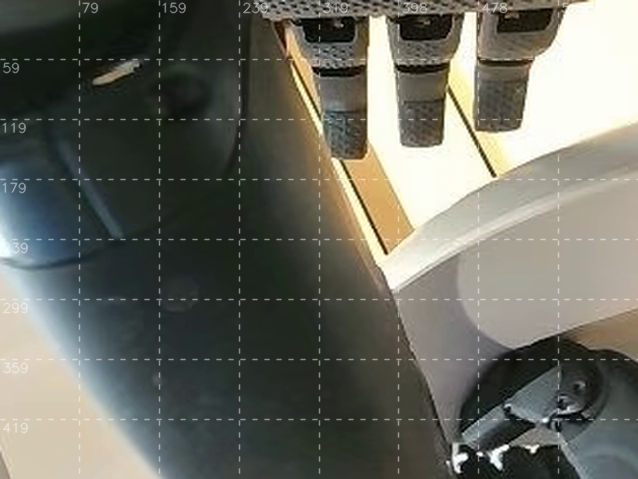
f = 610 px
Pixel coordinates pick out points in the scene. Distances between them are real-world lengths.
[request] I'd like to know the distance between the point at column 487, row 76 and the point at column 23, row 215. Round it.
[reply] 12cm
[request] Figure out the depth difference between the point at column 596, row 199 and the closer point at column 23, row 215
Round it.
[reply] 11cm
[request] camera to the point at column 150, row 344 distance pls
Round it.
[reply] 6cm
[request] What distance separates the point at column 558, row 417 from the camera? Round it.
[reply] 21cm
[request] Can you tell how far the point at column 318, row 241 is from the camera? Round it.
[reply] 6cm
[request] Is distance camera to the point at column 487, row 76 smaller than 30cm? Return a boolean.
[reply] true
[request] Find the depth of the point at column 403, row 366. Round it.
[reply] 8cm
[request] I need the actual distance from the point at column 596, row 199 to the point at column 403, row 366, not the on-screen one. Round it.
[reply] 11cm
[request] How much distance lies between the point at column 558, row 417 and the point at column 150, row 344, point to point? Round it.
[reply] 19cm
